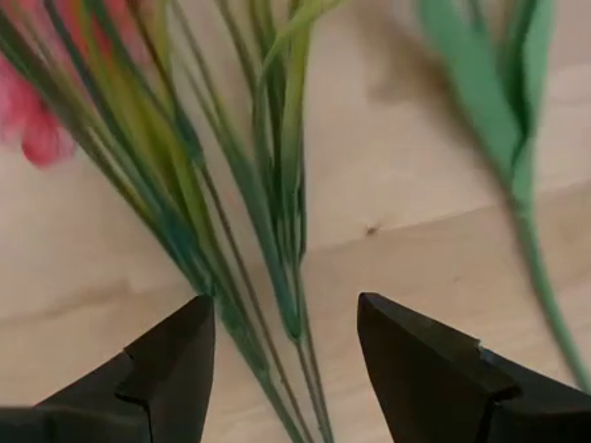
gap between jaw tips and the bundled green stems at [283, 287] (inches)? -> 2.1 inches
